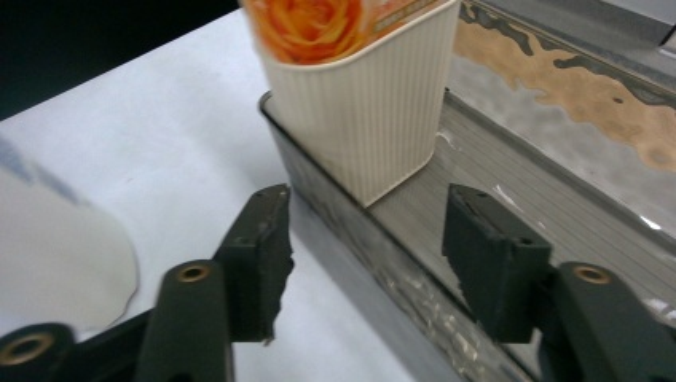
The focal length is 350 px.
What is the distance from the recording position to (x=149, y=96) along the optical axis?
31.9 cm

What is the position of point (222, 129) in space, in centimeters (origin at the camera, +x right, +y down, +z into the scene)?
(-9.5, -5.0, 28.5)

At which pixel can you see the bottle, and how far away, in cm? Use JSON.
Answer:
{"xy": [357, 104], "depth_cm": 14.8}

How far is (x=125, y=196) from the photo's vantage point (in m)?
0.26

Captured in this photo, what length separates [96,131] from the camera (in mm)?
300

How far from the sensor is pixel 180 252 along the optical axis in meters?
0.23

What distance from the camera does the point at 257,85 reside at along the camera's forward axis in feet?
1.02

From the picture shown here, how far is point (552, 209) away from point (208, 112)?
0.27 meters

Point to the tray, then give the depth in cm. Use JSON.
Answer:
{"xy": [480, 164], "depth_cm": 24.0}

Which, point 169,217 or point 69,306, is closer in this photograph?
point 69,306

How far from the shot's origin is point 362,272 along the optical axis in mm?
206

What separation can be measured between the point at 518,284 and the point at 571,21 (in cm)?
162.6

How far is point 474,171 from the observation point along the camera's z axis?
0.781ft

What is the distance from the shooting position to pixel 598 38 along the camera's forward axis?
1.23 meters

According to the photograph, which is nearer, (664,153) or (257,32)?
(257,32)

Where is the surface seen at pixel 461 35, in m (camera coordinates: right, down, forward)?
(0.087, -0.108, 0.241)

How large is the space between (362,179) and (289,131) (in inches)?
1.99

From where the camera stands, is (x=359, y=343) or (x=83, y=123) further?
(x=83, y=123)

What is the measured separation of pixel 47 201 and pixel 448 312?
0.18 m
